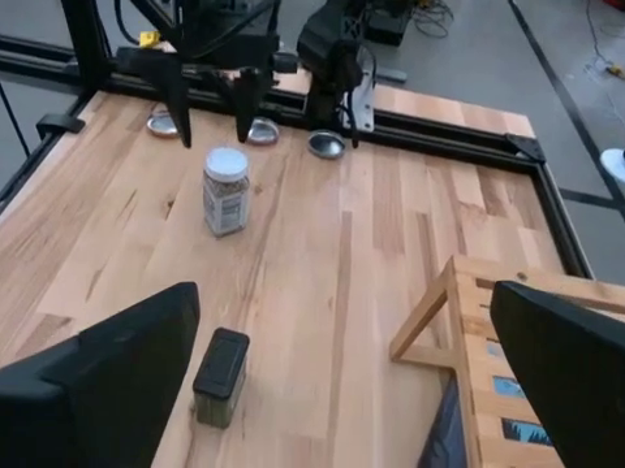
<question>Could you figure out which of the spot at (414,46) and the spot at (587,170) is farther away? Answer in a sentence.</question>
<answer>I think the spot at (414,46).</answer>
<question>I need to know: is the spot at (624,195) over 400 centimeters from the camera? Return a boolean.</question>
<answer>false</answer>
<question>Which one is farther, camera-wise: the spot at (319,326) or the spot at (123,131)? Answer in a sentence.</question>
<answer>The spot at (123,131) is the more distant one.</answer>
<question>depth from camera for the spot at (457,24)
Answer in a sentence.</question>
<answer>That's 286 centimeters.</answer>
